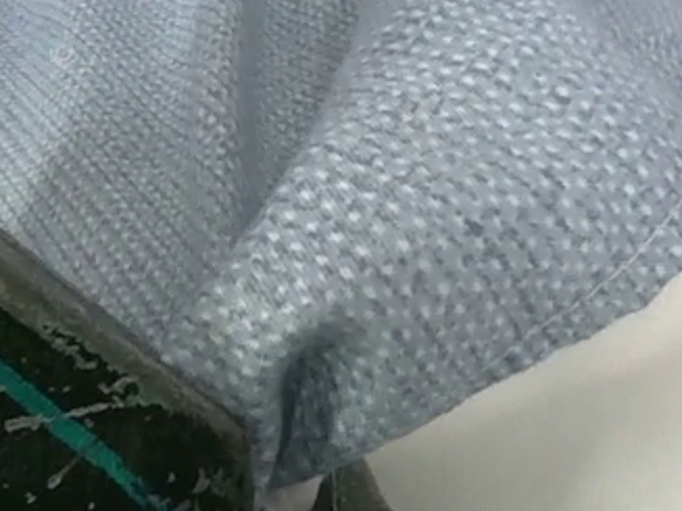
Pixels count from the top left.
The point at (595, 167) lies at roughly 11.8 cm from the camera.
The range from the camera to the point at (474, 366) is 11.3 cm.
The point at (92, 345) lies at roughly 8.3 cm from the camera.
